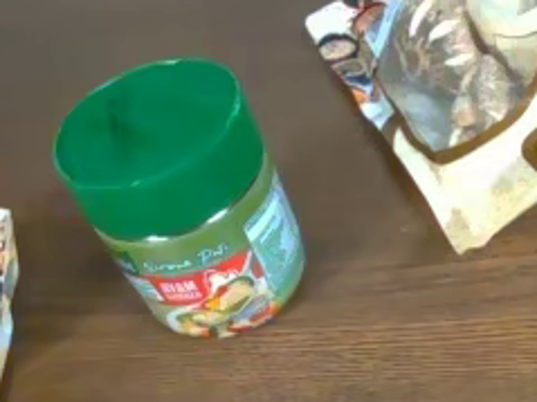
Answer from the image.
### I'd like to know the width of the green-lidded jar. Tell me briefly.
The green-lidded jar: about 6.0 centimetres.

### If you stretched a string from the pale snack bag at pixel x=499, y=81 straight to the green-lidded jar at pixel x=160, y=158, how long would it be? Tell me briefly.
That's roughly 14.2 centimetres.

### Which has the larger depth value, the pale snack bag at pixel x=499, y=81 or the green-lidded jar? Tell me briefly.
I think the pale snack bag.

